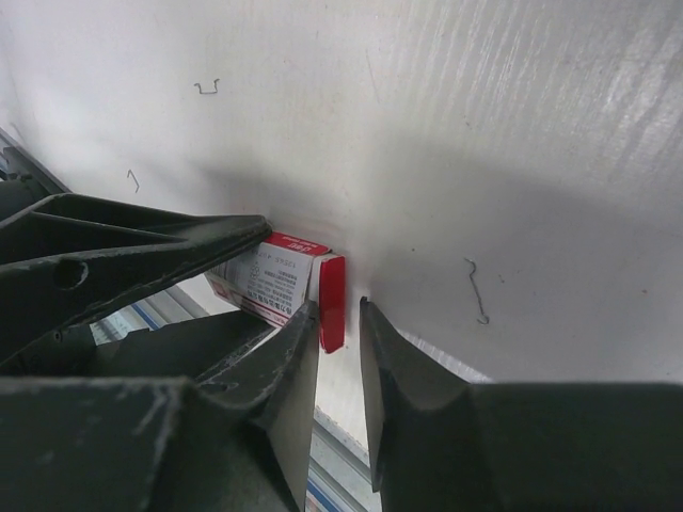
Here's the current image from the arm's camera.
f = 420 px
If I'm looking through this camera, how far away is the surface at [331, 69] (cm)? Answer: About 13.1 centimetres.
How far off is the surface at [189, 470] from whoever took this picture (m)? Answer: About 0.035 metres.
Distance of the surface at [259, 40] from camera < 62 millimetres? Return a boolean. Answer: False
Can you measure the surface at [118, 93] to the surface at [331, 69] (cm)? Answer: About 16.8 centimetres.
